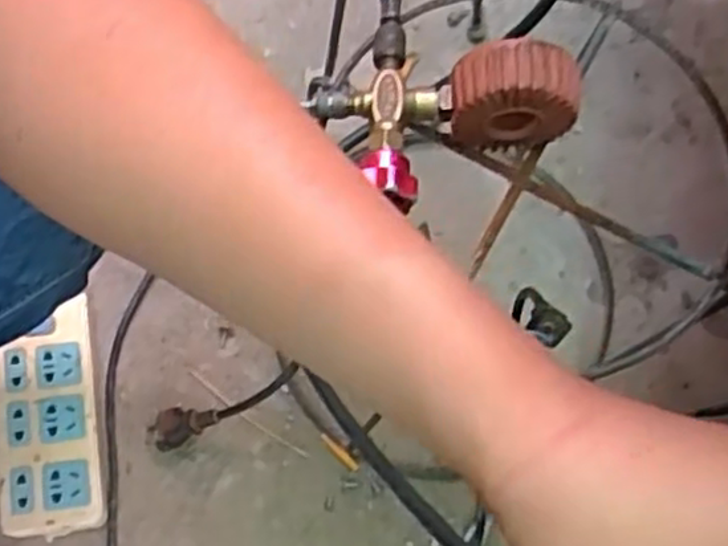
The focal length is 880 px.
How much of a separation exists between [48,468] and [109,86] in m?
0.432

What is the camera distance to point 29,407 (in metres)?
0.631

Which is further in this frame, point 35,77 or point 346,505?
point 346,505

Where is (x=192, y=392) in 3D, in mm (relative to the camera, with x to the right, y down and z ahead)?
(-135, 95, 685)

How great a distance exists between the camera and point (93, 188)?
28.8 centimetres

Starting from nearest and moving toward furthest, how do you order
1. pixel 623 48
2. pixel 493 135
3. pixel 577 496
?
pixel 577 496 < pixel 493 135 < pixel 623 48

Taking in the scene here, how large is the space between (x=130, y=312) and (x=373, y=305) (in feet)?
1.606

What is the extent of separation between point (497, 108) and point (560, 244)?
0.339 metres

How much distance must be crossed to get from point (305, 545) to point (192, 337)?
0.185 metres

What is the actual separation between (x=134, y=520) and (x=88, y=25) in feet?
1.542

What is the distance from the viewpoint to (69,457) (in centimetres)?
62.4

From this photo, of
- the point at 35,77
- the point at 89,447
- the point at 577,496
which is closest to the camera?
the point at 577,496

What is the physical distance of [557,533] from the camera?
9.25 inches

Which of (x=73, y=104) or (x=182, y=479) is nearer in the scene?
(x=73, y=104)

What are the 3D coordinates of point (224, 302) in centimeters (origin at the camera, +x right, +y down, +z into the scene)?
(-4.7, 1.0, 29.6)

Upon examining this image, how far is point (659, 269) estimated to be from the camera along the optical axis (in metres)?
0.760

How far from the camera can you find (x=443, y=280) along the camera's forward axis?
0.252 m

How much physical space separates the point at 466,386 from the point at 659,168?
607 mm

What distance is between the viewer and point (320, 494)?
674 millimetres

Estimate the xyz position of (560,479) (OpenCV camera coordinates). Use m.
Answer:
(0.050, 0.053, 0.233)

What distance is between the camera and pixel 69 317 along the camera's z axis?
25.70 inches

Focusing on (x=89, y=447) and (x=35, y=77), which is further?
(x=89, y=447)

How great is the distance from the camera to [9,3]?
0.876ft
